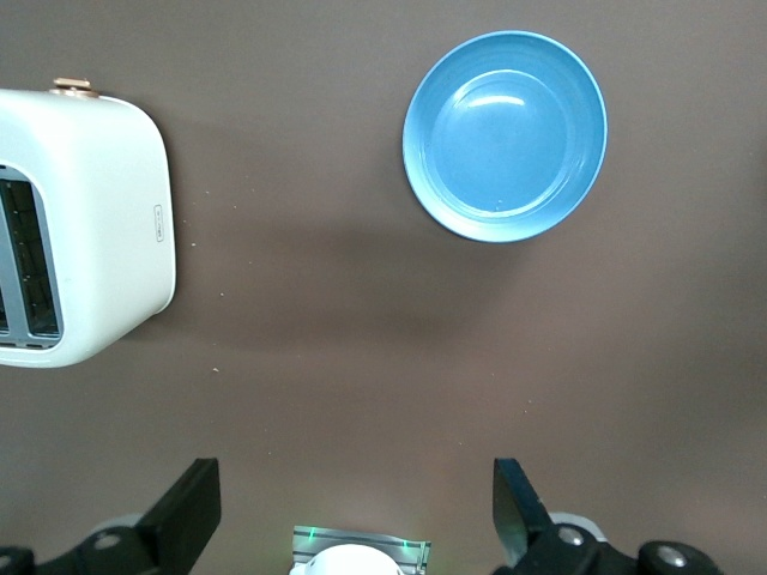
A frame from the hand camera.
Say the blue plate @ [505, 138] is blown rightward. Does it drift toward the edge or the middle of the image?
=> The edge.
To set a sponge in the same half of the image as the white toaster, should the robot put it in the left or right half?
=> Left.
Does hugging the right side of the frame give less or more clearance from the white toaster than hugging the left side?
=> More.
